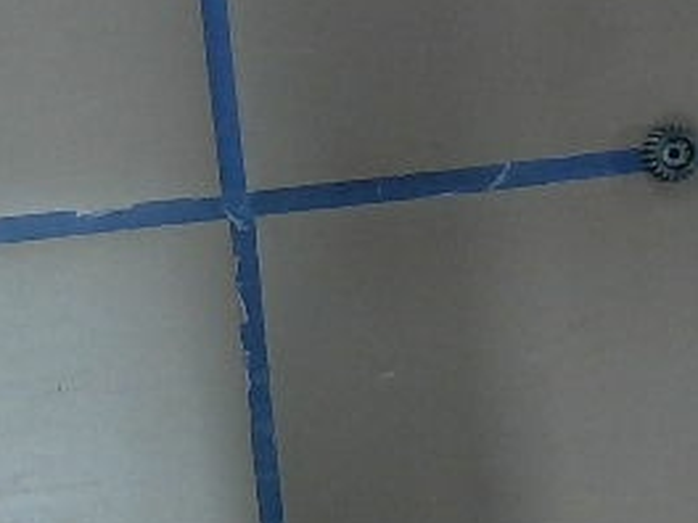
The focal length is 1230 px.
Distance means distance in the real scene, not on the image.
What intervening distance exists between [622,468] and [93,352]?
0.219 metres

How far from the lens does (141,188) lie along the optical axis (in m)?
0.474

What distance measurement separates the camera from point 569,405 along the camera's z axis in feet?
1.653

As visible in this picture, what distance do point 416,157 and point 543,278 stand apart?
0.070 meters

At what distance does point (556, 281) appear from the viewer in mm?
500

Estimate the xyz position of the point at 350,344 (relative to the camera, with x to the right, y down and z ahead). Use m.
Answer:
(0.000, 0.033, 0.490)

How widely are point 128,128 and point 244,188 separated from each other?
0.051 metres

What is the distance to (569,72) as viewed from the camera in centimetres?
49.5

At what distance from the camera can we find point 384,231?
0.489 meters

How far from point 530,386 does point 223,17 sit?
190 mm

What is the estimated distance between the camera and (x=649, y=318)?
506 millimetres

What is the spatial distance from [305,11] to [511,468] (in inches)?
7.84

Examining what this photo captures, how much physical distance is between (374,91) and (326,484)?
15.7 cm

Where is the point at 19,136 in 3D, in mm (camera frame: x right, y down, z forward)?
(-127, -49, 467)

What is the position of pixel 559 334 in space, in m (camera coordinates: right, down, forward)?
(0.083, 0.029, 0.501)

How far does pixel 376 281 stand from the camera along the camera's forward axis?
1.607 feet

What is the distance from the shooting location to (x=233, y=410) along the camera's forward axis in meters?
0.485

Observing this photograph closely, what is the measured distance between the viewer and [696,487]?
1.686 ft
